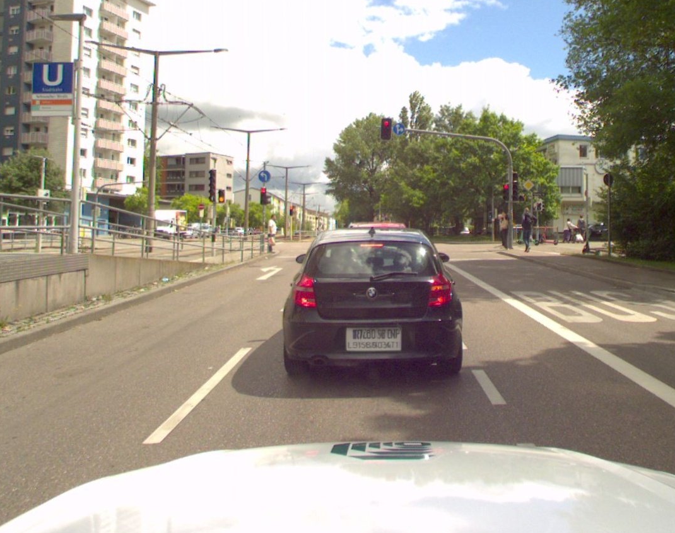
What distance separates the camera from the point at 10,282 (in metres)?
8.53

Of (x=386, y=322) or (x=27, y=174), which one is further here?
(x=27, y=174)

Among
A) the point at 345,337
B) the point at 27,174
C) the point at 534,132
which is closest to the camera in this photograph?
the point at 345,337

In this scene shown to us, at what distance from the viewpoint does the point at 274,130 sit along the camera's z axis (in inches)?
2088

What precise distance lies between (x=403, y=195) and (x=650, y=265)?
5402cm

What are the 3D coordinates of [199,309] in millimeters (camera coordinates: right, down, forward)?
(-2262, 681, 10505)

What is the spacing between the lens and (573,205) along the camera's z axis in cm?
6159

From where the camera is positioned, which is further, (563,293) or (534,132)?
(534,132)

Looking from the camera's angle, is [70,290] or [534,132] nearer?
[70,290]

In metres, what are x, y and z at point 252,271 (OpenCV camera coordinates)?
(-2.47, 0.09, 18.55)

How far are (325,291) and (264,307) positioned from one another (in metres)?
5.37

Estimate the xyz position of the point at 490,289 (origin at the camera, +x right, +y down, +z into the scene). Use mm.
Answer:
(3277, 452, 12857)

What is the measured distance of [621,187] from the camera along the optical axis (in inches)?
777

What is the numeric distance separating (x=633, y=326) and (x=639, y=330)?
33 cm

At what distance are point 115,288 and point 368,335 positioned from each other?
7.84 metres

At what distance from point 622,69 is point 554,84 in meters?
2.24

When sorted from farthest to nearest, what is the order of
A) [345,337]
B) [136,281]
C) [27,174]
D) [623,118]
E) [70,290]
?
[27,174] > [623,118] > [136,281] > [70,290] > [345,337]

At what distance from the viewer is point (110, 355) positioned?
23.7 ft

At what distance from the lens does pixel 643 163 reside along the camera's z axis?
2012 cm

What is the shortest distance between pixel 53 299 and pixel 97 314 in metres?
0.67

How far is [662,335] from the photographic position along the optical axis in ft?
24.9

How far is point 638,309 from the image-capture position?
975 centimetres

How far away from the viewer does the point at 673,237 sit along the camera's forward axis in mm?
19605
